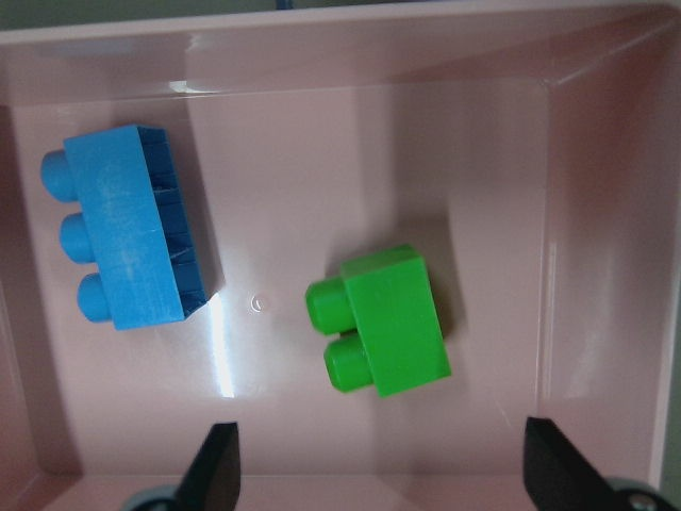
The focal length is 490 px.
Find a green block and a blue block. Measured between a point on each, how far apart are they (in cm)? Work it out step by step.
Green block: at (379, 303), depth ≈ 23.5 cm
Blue block: at (131, 229), depth ≈ 23.5 cm
Offset in the image plane ≈ 12.3 cm
Depth offset = 23.5 − 23.5 = 0.0 cm
Distance = √(offset in the image plane² + depth offset²) = √(12.3² + 0.0²) = 12.3 cm
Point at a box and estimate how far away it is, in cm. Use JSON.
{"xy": [497, 137], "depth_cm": 24.9}
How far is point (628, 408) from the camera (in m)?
0.186
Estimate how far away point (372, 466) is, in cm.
29.0
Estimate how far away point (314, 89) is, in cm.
24.9
